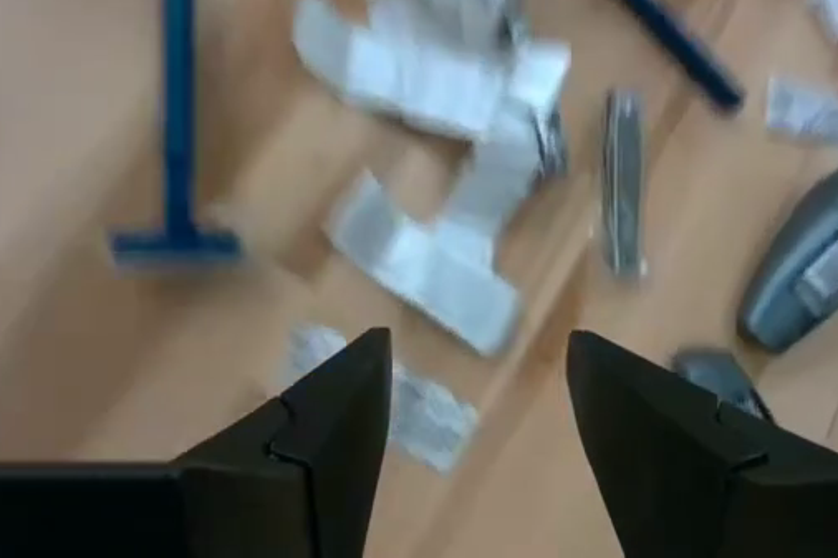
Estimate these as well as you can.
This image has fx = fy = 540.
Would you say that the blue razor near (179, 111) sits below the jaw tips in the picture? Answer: No
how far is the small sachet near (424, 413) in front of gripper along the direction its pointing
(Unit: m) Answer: About 0.080 metres
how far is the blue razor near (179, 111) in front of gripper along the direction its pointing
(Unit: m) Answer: About 0.093 metres
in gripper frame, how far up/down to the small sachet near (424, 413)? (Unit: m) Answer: 0.070 metres down
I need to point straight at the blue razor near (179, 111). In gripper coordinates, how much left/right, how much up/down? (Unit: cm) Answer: 9.6 centimetres left / 4.2 centimetres up
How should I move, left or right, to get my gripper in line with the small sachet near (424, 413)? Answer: Left
